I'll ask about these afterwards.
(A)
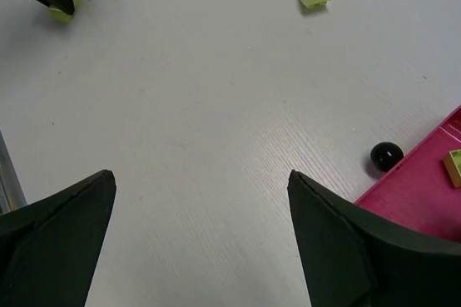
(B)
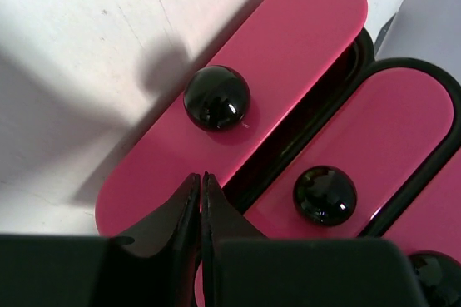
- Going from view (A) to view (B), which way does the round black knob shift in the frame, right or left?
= left
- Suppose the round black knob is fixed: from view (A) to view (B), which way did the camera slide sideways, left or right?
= right
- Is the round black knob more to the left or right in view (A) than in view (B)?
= right
